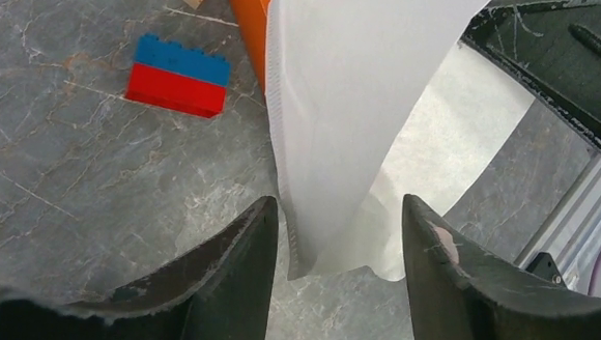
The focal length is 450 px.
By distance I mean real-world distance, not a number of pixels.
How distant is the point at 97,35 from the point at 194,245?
16.5 centimetres

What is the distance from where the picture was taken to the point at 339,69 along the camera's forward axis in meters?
0.128

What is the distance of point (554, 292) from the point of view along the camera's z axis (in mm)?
70

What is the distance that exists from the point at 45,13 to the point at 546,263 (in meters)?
0.557

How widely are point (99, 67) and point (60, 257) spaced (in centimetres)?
13.1

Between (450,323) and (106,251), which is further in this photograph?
(106,251)

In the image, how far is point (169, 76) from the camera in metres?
0.314

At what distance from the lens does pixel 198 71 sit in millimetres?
323

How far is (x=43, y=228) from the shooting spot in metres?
0.308

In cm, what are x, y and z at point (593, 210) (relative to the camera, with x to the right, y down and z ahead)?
(40.1, 5.7, 57.8)

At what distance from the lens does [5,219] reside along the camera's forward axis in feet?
0.981

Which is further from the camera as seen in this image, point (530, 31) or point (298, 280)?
point (298, 280)

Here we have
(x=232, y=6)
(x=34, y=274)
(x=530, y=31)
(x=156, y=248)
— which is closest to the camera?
(x=530, y=31)

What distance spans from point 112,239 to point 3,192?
2.79 inches

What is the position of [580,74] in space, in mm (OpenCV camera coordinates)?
(92, -32, 138)

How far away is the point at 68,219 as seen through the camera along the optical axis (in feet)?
1.030

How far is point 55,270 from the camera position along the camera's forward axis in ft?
1.016

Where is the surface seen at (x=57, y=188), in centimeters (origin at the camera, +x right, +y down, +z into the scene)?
(-15.9, 1.1, 31.2)

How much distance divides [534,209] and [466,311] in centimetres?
52.6

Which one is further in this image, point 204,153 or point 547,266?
point 547,266

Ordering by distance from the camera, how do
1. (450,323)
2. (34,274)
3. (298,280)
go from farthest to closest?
(298,280) → (34,274) → (450,323)

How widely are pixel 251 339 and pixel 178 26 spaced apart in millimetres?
294

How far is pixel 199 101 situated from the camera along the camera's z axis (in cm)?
32.3
